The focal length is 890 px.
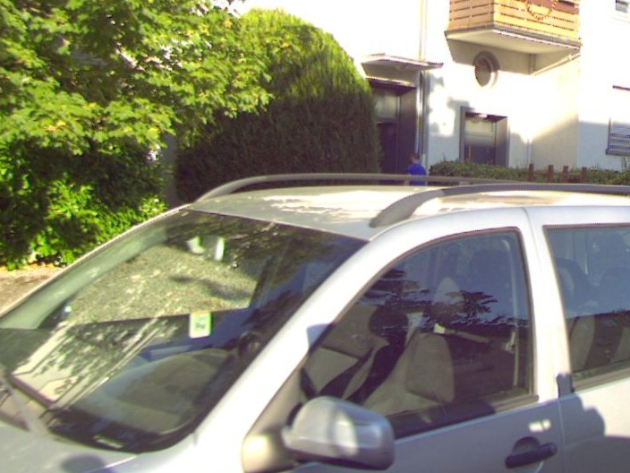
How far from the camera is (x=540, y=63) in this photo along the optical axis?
1948 cm

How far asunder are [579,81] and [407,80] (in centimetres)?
403

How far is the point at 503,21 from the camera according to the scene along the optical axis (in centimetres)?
1698

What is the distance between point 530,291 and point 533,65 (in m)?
17.0

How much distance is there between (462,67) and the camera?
18.4 metres

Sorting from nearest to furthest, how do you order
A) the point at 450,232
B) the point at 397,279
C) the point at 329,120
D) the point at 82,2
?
the point at 450,232
the point at 397,279
the point at 82,2
the point at 329,120

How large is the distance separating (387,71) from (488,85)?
9.37ft

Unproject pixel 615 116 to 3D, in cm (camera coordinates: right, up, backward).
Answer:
(682, 262, -1944)

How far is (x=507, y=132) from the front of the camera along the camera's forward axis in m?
19.3

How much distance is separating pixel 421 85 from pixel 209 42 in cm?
980

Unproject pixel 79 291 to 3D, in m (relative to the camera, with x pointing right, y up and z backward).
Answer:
(-0.78, -0.17, -3.08)

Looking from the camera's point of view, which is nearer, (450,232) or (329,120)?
(450,232)

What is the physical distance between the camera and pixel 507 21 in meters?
17.1

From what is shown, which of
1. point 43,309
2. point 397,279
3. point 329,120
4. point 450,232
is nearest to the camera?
point 450,232

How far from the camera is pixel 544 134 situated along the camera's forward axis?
19.5 metres

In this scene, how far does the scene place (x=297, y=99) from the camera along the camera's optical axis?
41.1 feet

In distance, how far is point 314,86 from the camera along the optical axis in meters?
12.6

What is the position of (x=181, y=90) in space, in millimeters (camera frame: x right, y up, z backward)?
(-1153, 1245, -7930)

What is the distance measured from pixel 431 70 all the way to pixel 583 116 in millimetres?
3547

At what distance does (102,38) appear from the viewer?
7.36 meters

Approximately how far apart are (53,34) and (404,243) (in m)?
6.46
